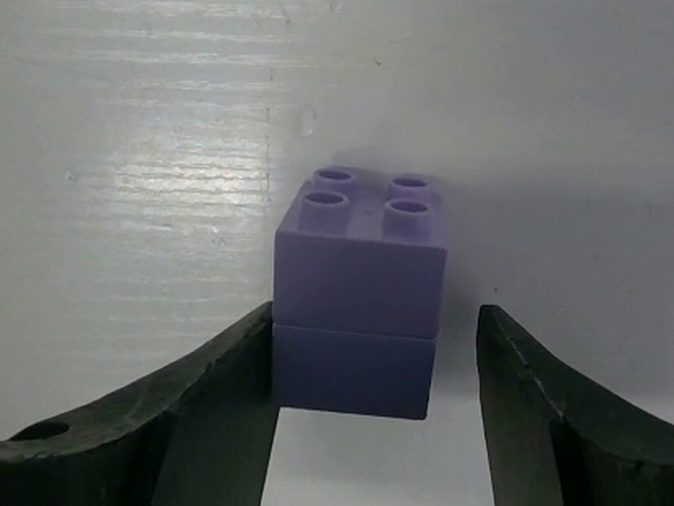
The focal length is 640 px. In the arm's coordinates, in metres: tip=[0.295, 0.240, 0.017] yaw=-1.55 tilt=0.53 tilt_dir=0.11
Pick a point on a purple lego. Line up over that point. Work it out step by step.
Purple lego: pixel (358, 281)
Spot straight below the gripper: (380, 320)
Error right in the picture ≈ -0.002 m
Error up in the picture ≈ 0.022 m
Picture right, in the arm's axes = (cos(yaw), sin(yaw)) = (cos(-1.55), sin(-1.55)) = (0.021, -1.000)
Picture up, in the arm's axes = (-sin(yaw), cos(yaw)) = (1.000, 0.021)
Move = error right × picture right + error up × picture up = -0.002 × (0.021, -1.000) + 0.022 × (1.000, 0.021) = (0.022, 0.002) m
Target = tip + move = (0.295, 0.240) + (0.022, 0.002) = (0.317, 0.242) m
Length of the move = √(0.022² + 0.002²) = 0.022 m
Lined up before the move (within 0.02 m)? 0.022 ≥ 0.02, so no
